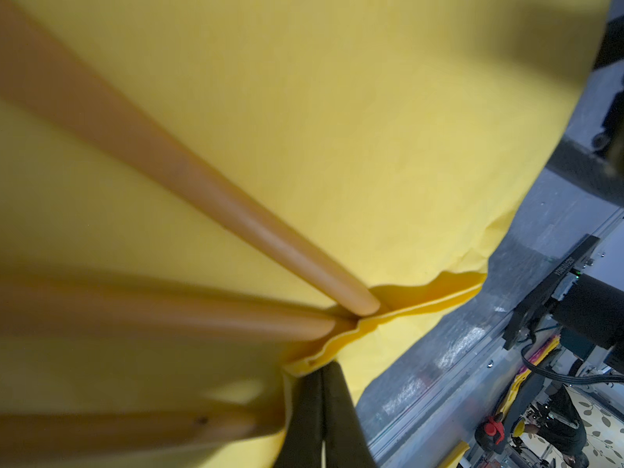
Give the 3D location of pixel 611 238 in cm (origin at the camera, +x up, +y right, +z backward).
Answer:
(-0.7, 55.0, -47.1)

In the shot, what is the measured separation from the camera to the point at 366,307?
0.288 feet

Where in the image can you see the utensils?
(222, 211)

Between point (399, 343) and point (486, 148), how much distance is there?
7.3cm

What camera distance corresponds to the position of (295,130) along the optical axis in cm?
5.2

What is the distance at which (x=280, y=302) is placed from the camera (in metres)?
0.074

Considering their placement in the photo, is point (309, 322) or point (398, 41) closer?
point (398, 41)

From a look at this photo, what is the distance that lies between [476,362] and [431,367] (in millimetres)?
121

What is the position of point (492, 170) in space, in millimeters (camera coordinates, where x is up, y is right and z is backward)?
(18, 56, -80)

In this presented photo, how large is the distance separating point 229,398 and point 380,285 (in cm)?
5.7

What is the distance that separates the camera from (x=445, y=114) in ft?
0.201

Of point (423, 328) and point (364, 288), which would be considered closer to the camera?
point (364, 288)

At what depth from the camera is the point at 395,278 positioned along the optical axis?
3.59 inches

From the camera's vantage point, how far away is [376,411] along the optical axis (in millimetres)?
156

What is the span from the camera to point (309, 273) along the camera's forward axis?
0.235ft

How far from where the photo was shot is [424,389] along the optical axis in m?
0.197

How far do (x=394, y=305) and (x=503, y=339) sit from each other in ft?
0.911

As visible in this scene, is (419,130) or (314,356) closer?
(419,130)
